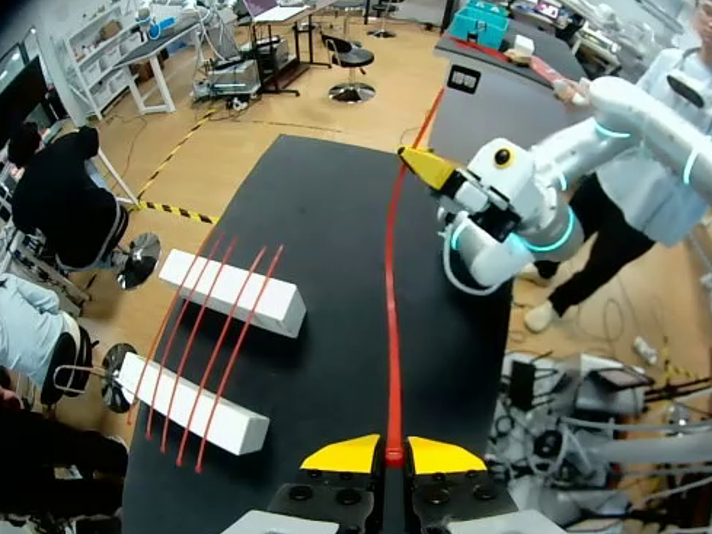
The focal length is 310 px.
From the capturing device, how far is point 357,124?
204.5 cm

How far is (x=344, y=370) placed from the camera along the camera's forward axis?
530 mm

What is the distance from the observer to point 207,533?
368 millimetres

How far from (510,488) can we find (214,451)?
1086 mm

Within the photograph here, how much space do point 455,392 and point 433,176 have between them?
40.5 centimetres

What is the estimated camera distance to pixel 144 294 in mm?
1462

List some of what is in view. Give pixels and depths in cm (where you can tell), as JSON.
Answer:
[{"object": "taut red tape", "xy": [392, 312]}, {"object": "blocks", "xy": [190, 402], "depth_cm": 39.8}]

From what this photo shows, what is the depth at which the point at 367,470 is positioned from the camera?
75mm

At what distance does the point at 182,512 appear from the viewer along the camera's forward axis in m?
0.384

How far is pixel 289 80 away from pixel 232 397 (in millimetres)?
2712

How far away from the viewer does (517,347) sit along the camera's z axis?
1283 millimetres

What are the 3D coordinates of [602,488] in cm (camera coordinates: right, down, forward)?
(92.7, 83.4, 66.1)

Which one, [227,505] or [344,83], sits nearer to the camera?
[227,505]

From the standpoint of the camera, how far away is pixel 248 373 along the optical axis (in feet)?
1.726

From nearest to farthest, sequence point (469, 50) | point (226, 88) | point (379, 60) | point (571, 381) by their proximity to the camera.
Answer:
point (571, 381) < point (469, 50) < point (226, 88) < point (379, 60)

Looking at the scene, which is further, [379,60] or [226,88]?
[379,60]

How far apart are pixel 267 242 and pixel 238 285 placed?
18.8 centimetres

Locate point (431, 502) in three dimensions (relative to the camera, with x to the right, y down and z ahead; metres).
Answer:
(0.016, 0.055, 0.055)
